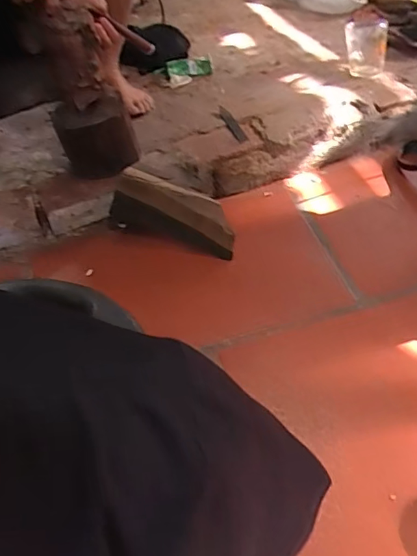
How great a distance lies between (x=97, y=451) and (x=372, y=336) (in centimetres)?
63.0

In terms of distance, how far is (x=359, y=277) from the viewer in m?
0.896

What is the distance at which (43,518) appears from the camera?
0.178m

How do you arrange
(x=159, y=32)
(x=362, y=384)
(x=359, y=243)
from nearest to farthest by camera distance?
(x=362, y=384) → (x=359, y=243) → (x=159, y=32)

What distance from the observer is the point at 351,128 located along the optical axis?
3.253ft

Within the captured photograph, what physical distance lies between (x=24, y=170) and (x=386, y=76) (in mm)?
792

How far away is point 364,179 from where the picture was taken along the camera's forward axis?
98.4 centimetres

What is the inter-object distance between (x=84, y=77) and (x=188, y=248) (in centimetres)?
33.1

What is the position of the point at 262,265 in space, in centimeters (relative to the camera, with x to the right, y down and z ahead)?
(9.2, -2.1, 86.2)

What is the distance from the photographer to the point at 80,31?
737 millimetres

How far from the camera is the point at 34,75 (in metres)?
1.097

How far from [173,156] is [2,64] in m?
0.479

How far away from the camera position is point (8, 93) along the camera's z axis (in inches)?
46.81

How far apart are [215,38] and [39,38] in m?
0.758

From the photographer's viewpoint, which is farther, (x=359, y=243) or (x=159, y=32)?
(x=159, y=32)

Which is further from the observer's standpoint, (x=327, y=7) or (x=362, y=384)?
(x=327, y=7)

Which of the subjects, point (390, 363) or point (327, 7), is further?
point (327, 7)

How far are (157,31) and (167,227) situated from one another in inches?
25.81

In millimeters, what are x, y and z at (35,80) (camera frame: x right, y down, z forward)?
(-386, -442, 1114)

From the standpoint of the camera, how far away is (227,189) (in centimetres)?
97.4

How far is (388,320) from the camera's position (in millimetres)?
753

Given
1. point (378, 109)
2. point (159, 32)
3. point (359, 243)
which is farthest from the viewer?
point (159, 32)

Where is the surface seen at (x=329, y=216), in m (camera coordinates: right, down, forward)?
(0.227, -0.115, 0.940)
